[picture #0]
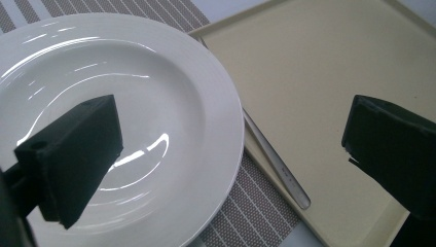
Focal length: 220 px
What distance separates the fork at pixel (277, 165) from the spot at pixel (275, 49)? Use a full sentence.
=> The real-world distance between the fork at pixel (277, 165) and the spot at pixel (275, 49) is approximately 139 mm.
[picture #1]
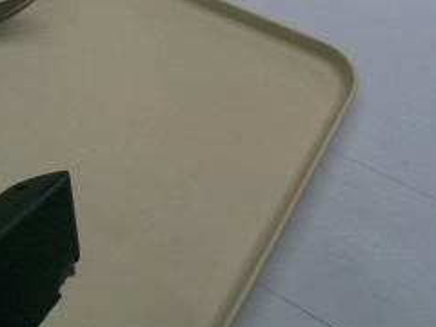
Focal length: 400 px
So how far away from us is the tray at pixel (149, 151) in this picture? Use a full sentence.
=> The distance from the camera to the tray at pixel (149, 151) is 241 mm.
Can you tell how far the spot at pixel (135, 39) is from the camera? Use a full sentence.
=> From the look of it, the spot at pixel (135, 39) is 285 mm from the camera.
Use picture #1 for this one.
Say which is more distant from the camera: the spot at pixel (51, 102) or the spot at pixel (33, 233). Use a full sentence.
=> Out of the spot at pixel (51, 102) and the spot at pixel (33, 233), the one further from the camera is the spot at pixel (51, 102).
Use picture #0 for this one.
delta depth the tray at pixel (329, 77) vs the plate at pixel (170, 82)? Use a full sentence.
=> The tray at pixel (329, 77) sits deeper in the scene than the plate at pixel (170, 82), by 51 mm.
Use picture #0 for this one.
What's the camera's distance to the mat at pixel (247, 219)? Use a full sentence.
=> The z-distance from the camera to the mat at pixel (247, 219) is 178 mm.
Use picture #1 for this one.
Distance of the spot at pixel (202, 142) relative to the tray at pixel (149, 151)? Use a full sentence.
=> From the tray at pixel (149, 151) to the spot at pixel (202, 142) it is 32 mm.
